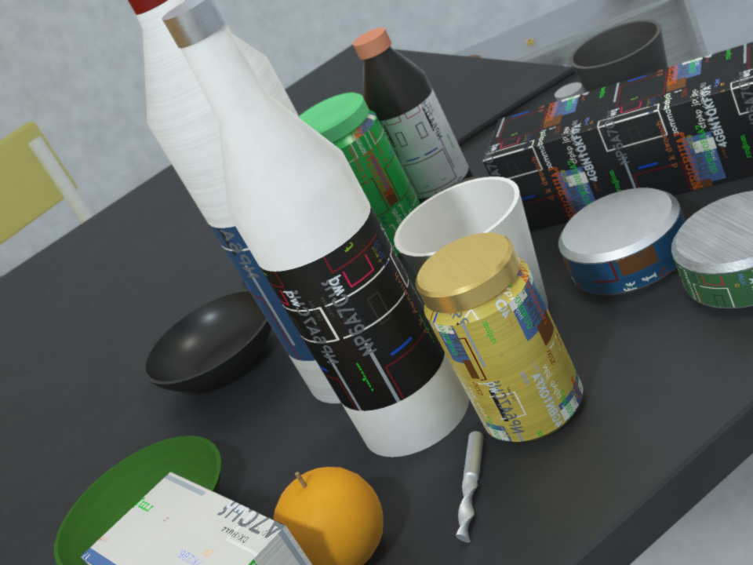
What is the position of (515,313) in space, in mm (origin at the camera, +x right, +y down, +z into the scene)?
(77, 17, 605)

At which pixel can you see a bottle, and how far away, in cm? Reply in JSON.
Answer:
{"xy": [322, 249], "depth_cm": 62.1}

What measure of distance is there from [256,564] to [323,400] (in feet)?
0.798

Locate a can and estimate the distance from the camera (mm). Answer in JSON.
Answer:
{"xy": [622, 242], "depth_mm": 718}

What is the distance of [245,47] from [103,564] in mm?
323

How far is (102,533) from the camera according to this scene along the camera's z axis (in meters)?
0.762

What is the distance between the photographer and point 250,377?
2.846ft

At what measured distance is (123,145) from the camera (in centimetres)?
392.3

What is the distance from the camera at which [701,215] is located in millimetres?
702

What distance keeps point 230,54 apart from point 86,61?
3.365 metres

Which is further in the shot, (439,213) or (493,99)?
(493,99)

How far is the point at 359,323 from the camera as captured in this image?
0.645 meters

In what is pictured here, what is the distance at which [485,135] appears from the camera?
105.2 cm

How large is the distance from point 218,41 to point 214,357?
38.1cm

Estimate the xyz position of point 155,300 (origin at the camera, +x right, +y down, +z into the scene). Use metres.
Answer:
(-0.218, 0.017, 1.081)

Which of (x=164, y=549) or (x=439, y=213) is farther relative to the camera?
(x=439, y=213)

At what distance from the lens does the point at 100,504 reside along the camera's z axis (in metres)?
0.778

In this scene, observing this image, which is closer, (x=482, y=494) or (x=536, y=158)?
(x=482, y=494)

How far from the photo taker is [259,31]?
3.686 meters
